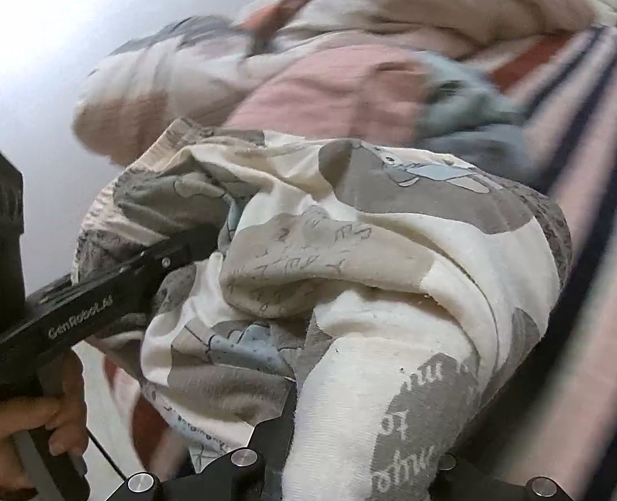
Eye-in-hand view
what depth is point (x=538, y=392) at
Answer:
about 145 millimetres
distance from point (x=59, y=328) to point (x=538, y=392)?
Answer:
about 237 millimetres
depth of point (x=90, y=113)
Answer:
about 482 millimetres
Camera-to-point (x=611, y=454) range?
Answer:
about 98 millimetres
Is point (x=312, y=443) set back farther from the camera than point (x=533, y=74)?
Answer:
no
